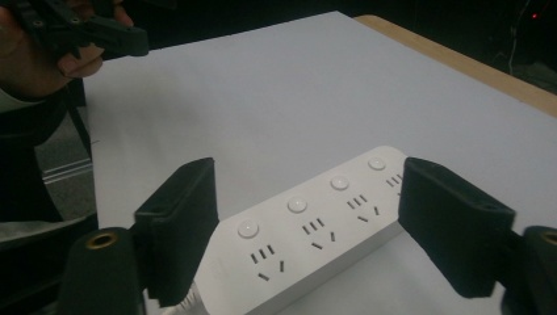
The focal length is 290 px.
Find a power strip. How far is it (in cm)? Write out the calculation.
Location: (296, 239)
Edges: (286, 192), (327, 278)
Size in the image = sqrt((327 - 286)**2 + (278 - 192)**2) = 95 px
True size ~ 7.1 cm
Depth = focal length * true size / size in the image = 290 * 7.1 / 95 = 21.7 cm
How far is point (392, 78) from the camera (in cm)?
42.9
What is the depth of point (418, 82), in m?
0.420
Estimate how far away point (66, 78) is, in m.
0.320
